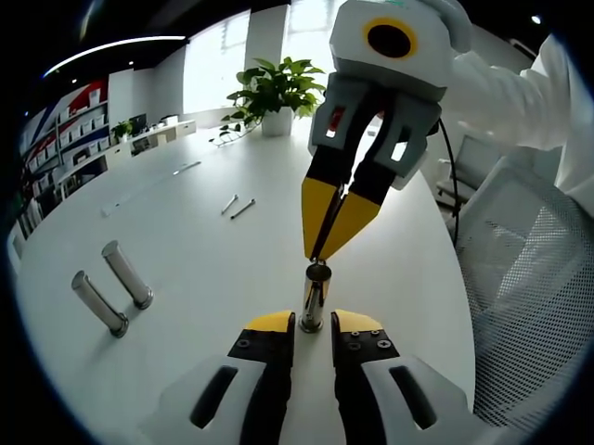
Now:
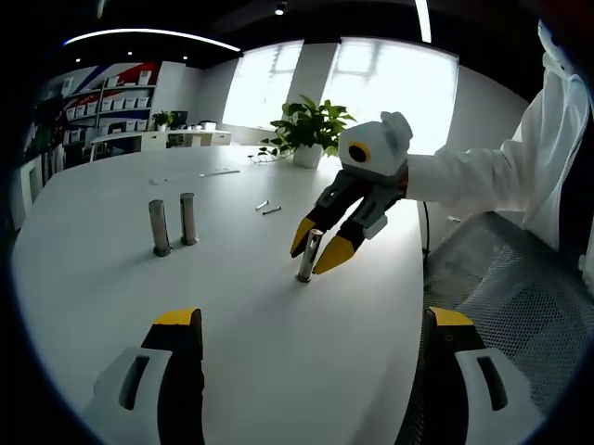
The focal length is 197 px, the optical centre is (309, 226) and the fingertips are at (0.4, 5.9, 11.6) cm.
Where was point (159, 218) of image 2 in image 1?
[88, 296]
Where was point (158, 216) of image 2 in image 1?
[86, 295]
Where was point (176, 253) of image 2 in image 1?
[135, 324]
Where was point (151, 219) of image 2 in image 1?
[82, 299]
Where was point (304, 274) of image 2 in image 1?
[313, 321]
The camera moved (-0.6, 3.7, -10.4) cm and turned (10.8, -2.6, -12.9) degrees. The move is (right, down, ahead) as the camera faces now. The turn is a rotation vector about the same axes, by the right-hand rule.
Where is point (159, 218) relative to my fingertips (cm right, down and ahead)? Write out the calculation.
Same point in image 1: (88, 296)
Lens distortion: too large to triangulate
Estimated depth ≈ 17.1 cm
Right of the camera ≈ -16.6 cm
Down from the camera ≈ -0.9 cm
Offset = (right, down, depth) - fingertips = (-16.6, -0.9, 17.1) - (0.4, 5.9, 11.6) = (-17.0, -6.8, 5.5) cm
Between the fingers? no
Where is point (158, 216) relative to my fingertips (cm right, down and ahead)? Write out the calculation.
Same point in image 1: (86, 295)
Lens distortion: too large to triangulate
Estimated depth ≈ 16.9 cm
Right of the camera ≈ -16.5 cm
Down from the camera ≈ -1.1 cm
Offset = (right, down, depth) - fingertips = (-16.5, -1.1, 16.9) - (0.4, 5.9, 11.6) = (-16.9, -7.0, 5.3) cm
Between the fingers? no
